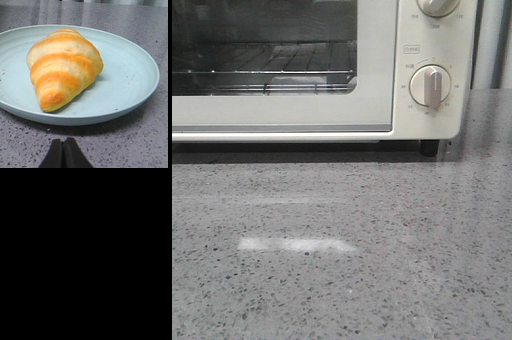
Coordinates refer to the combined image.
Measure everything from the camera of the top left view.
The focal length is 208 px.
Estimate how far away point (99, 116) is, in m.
0.163
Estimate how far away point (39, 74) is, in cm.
20.1
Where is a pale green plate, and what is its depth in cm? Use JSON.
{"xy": [127, 91], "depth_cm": 22.9}
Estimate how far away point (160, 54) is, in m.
0.316
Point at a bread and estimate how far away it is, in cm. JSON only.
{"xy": [62, 68], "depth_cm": 19.6}
